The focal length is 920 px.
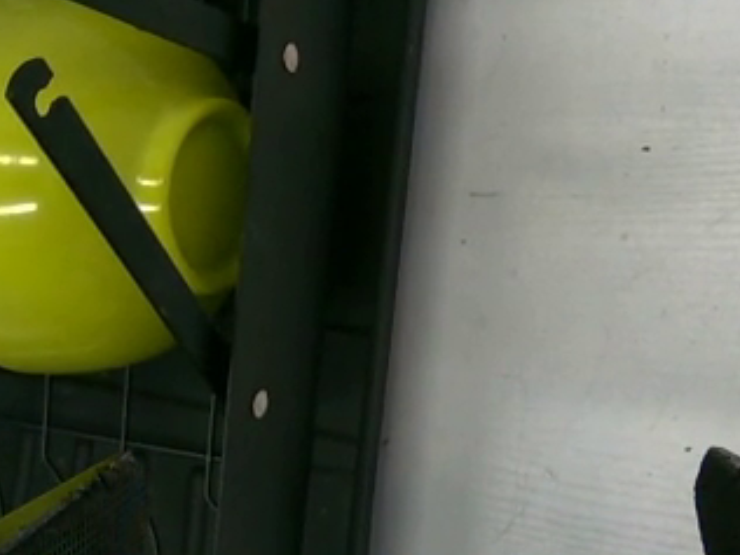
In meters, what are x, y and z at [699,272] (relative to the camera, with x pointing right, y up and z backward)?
(0.103, 0.002, -0.284)

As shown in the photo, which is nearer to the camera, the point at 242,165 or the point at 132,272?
the point at 132,272

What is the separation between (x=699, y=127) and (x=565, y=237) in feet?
0.178

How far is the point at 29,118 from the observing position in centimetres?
18.4

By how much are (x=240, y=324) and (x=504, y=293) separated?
107mm

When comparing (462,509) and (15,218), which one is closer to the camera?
(15,218)

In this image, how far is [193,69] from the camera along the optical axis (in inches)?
9.64

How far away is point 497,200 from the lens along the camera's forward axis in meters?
0.314

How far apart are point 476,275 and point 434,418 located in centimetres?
5.3

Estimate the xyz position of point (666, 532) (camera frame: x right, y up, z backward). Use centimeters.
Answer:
(9.6, -8.2, -28.8)

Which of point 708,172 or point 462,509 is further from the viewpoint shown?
point 462,509

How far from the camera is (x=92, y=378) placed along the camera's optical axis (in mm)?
360

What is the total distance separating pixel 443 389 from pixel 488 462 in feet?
0.098

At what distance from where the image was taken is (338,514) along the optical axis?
0.292 metres

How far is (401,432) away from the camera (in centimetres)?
33.0

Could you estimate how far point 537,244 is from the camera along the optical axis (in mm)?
308

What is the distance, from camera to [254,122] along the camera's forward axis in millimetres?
237

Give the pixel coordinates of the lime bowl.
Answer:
(50,183)
